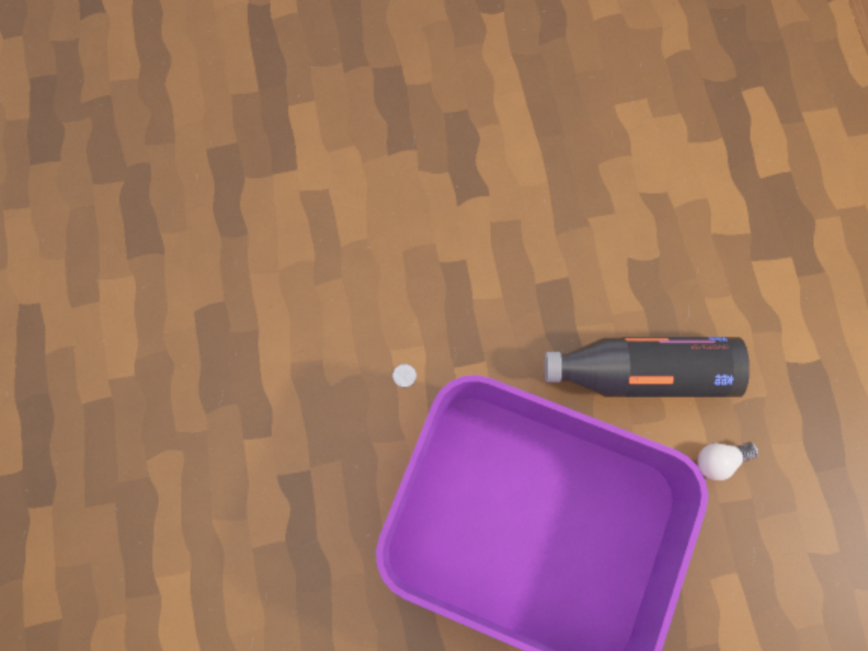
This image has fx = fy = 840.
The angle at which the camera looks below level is 76 degrees.
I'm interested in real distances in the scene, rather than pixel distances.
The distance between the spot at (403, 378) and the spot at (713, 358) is 301 mm.
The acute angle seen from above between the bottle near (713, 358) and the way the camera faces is 88 degrees.
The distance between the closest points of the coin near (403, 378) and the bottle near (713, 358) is 130 mm.
